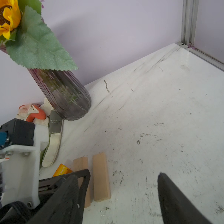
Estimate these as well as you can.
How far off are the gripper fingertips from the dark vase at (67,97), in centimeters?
26.0cm

